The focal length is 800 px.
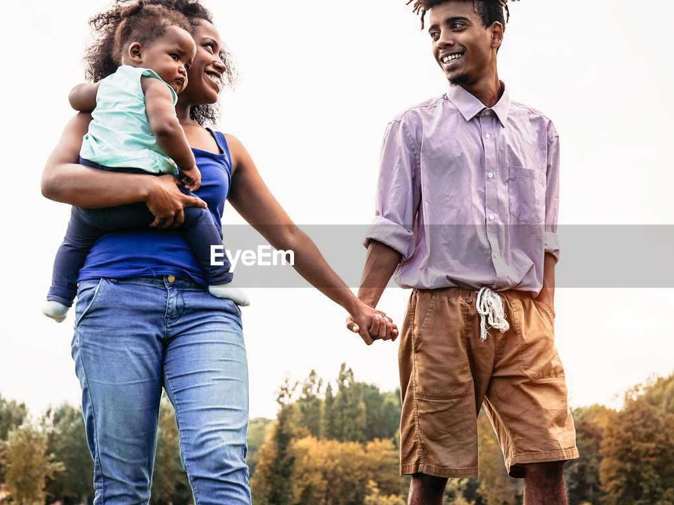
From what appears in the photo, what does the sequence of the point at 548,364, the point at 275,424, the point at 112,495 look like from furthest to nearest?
1. the point at 275,424
2. the point at 548,364
3. the point at 112,495

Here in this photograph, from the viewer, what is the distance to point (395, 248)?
9.20 ft

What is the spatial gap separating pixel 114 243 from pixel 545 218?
1672 mm

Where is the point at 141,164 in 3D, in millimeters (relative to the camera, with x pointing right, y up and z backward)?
(-485, 217, -1970)

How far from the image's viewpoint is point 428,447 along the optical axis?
273 centimetres

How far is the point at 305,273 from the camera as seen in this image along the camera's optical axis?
2387mm

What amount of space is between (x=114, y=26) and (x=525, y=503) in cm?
200

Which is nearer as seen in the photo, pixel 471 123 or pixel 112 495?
pixel 112 495

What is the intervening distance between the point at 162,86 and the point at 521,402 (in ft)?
5.15

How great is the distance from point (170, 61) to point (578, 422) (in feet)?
48.3

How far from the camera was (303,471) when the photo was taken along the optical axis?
1435cm

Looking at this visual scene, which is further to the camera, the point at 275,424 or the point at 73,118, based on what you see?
the point at 275,424

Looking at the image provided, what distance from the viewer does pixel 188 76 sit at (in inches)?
89.4

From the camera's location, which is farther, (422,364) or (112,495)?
(422,364)

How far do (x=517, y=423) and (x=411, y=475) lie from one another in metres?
0.42

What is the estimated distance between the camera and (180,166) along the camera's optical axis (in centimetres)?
201

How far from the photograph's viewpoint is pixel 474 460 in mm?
2737

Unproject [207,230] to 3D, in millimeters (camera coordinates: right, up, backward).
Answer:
(-329, 57, -2028)

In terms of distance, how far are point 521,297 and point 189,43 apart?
1.44 meters

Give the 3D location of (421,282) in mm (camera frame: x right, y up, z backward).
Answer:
(293, -105, -2779)

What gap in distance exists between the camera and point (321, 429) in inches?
587

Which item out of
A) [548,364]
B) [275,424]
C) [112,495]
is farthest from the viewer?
[275,424]

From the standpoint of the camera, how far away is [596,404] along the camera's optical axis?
15722 millimetres
